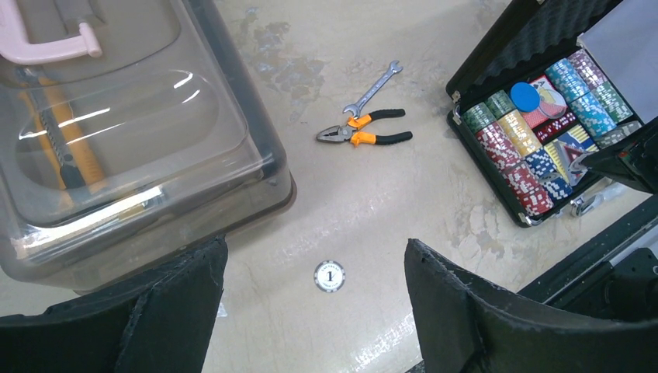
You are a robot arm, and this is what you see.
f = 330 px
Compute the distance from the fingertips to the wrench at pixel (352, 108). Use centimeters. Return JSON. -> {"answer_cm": 38.1}
